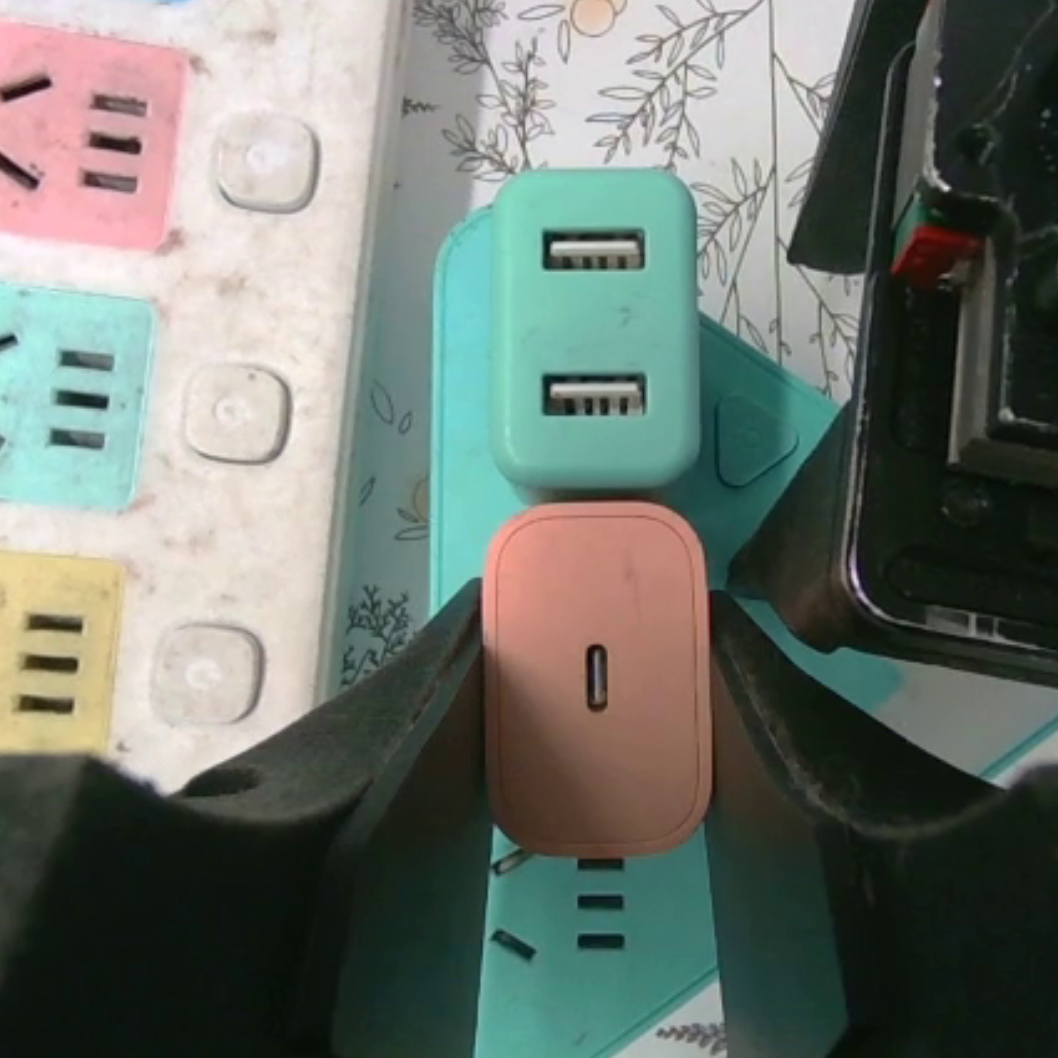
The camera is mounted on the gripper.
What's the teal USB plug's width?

0.025 meters

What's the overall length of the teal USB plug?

0.040 meters

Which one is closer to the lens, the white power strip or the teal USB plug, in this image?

the teal USB plug

